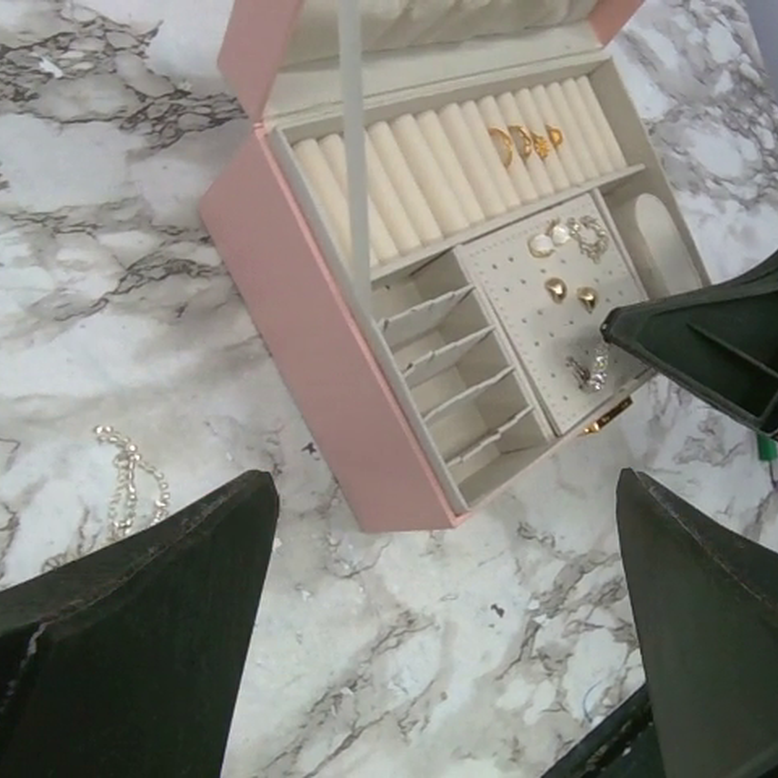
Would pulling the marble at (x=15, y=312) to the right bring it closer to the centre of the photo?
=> Yes.
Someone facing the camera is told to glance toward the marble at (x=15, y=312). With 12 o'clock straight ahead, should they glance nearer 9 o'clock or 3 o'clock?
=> 3 o'clock.
